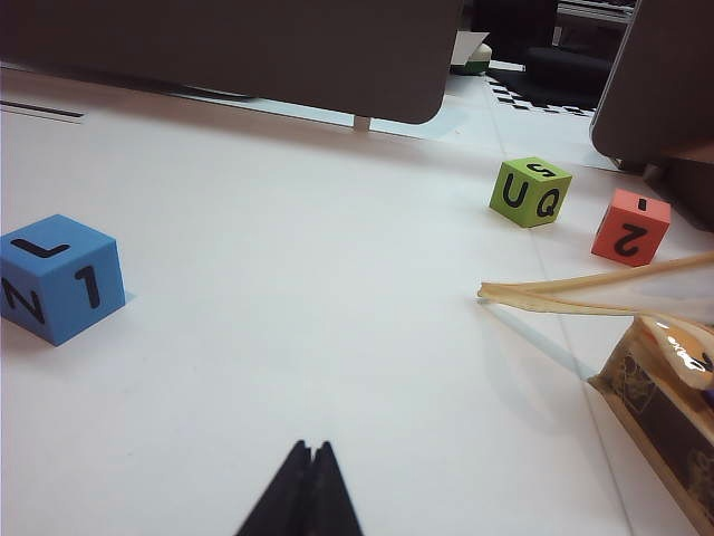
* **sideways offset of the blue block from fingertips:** left 163 millimeters
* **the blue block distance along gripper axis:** 172 millimeters
